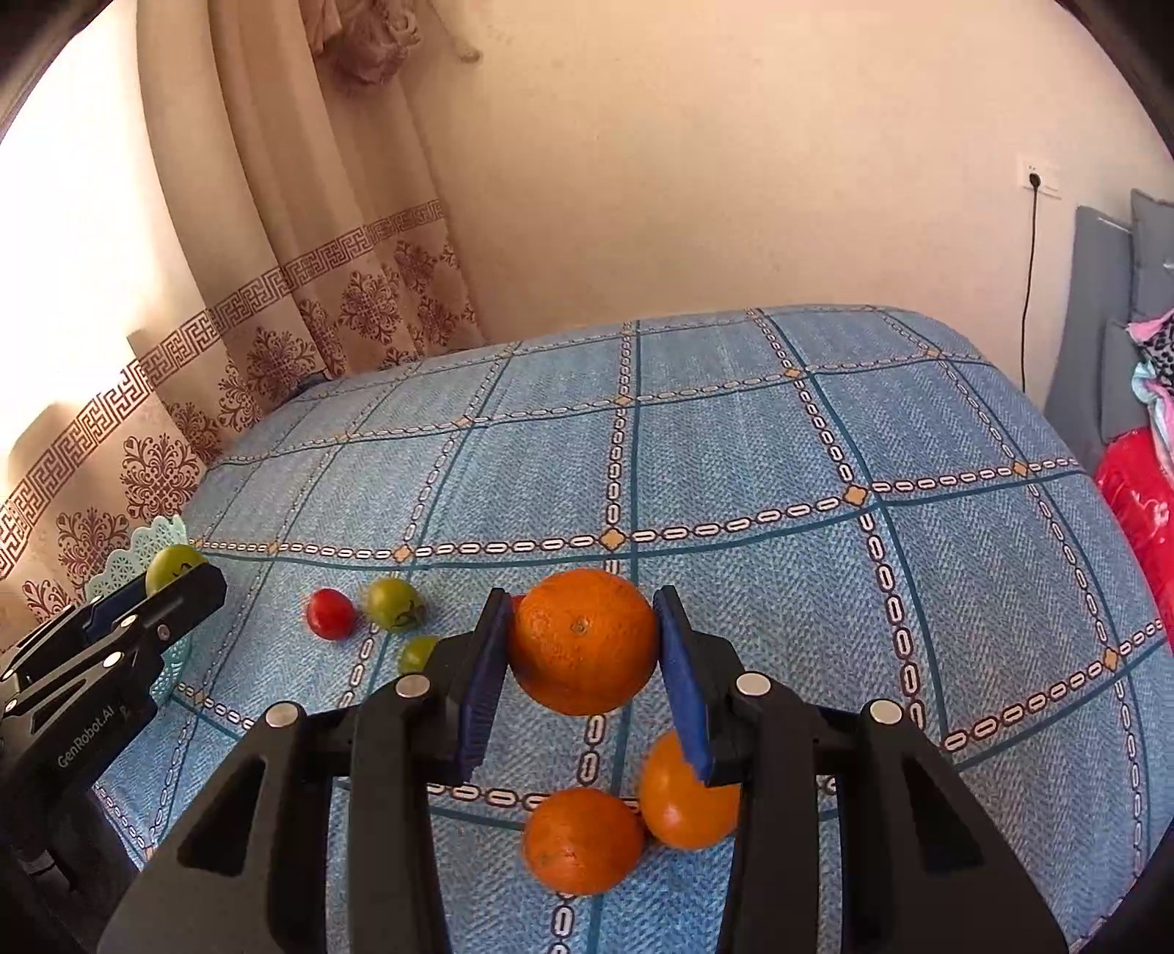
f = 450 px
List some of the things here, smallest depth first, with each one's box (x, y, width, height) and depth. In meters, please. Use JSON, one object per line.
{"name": "green fruit", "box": [399, 636, 41, 38], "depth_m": 0.175}
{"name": "green fruit", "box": [364, 577, 62, 56], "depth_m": 0.204}
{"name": "red tomato", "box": [305, 589, 52, 52], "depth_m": 0.210}

